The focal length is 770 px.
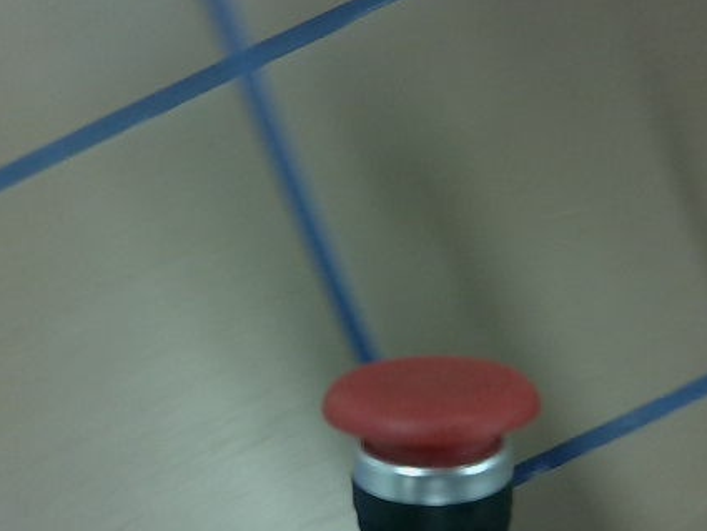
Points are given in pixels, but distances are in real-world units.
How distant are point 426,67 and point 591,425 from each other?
0.192 metres

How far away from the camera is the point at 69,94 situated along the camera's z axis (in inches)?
14.57

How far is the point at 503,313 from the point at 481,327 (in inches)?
0.49

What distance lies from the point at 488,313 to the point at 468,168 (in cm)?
7.1

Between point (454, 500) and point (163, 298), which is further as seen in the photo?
point (163, 298)

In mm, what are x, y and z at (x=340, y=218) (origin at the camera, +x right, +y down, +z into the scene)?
(-6, -22, 373)

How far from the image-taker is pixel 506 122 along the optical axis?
0.370 metres

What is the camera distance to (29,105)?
370 mm

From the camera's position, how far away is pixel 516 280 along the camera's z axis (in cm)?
37.4

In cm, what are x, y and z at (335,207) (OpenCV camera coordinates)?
(-0.9, -2.8, 37.2)

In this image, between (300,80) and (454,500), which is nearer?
(454,500)

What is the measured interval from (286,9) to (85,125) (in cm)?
10.9

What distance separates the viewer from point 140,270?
37.4 centimetres

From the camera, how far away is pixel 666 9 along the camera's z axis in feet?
1.203

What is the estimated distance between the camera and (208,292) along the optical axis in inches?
14.75

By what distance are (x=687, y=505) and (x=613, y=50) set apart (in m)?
0.228

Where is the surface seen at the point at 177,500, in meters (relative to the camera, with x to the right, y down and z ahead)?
(-0.088, 0.117, 0.380)

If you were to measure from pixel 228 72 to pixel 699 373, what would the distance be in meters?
0.272

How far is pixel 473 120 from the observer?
1.214 ft

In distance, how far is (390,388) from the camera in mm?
148

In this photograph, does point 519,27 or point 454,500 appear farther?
point 519,27
